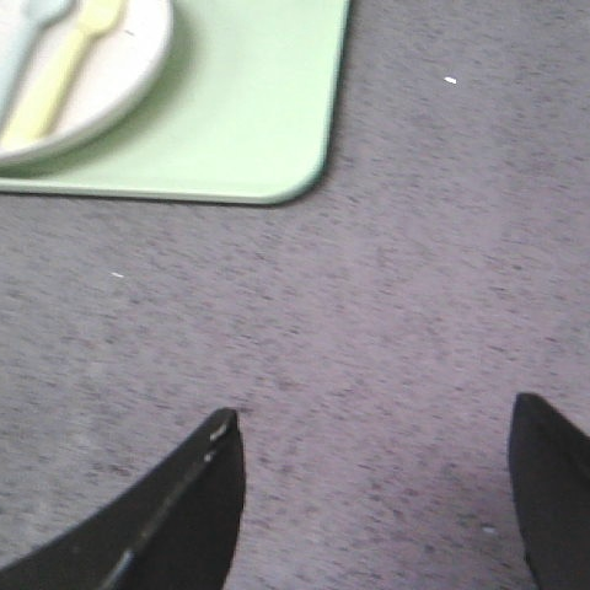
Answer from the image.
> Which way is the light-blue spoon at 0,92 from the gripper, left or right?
Left.
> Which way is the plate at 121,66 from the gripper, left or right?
Left.
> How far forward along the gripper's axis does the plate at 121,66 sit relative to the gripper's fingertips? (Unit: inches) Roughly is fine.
13 in.
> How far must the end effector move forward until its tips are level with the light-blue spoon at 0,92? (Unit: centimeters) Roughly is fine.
32 cm.
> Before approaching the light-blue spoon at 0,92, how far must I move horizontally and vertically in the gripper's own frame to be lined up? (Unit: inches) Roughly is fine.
10 in to the left / 2 in up.
